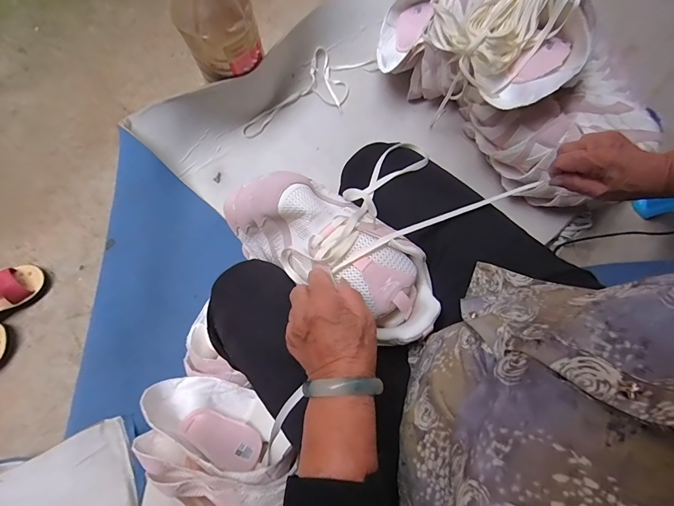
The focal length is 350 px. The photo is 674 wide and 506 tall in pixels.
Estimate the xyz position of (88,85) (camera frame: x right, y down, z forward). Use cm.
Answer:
(-64.3, -43.4, 91.7)

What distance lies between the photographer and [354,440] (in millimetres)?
252

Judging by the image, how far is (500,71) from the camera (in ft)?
2.164

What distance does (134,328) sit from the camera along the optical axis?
2.340ft

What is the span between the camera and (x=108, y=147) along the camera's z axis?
865mm

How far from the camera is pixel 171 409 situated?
1.755ft

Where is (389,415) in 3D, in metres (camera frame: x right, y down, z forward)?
(0.061, 0.189, 0.411)

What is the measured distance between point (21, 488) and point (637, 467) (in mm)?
933

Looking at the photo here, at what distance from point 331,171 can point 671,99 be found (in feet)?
2.874

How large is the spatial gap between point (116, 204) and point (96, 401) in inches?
15.34

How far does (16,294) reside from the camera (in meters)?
0.731

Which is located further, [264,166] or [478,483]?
[264,166]

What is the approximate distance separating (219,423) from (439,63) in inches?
31.77

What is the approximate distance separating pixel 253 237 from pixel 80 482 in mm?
627

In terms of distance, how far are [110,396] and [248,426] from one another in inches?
12.98

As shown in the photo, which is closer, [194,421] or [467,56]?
[194,421]

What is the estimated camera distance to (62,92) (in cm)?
90.7

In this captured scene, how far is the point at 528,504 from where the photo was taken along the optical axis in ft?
0.584

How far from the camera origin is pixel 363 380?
0.277 metres

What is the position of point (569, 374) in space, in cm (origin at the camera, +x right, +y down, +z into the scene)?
(13.3, 6.9, 20.2)

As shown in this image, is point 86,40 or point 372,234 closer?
point 372,234

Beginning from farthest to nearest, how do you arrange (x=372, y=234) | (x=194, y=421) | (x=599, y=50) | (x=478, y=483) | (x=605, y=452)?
(x=599, y=50)
(x=194, y=421)
(x=372, y=234)
(x=478, y=483)
(x=605, y=452)

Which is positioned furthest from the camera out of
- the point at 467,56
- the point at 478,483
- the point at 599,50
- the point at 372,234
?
the point at 599,50
